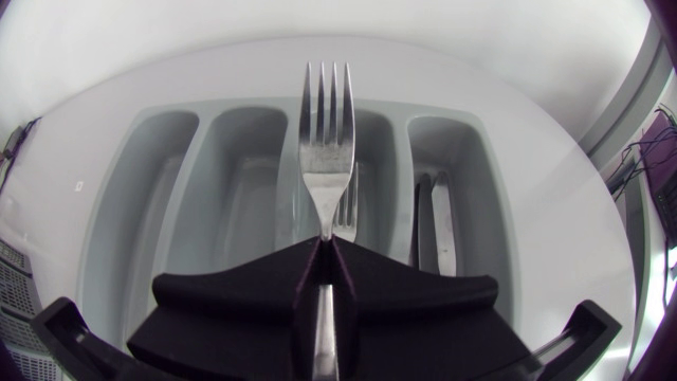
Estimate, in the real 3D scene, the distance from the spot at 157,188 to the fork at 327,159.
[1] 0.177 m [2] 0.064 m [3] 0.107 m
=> [1]
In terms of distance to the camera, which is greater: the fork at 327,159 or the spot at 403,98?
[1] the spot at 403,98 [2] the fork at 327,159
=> [1]
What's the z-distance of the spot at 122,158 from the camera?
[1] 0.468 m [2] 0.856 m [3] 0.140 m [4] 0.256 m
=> [3]
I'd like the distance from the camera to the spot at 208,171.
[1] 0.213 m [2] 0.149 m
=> [2]
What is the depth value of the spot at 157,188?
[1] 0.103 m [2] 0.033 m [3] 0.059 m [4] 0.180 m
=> [4]
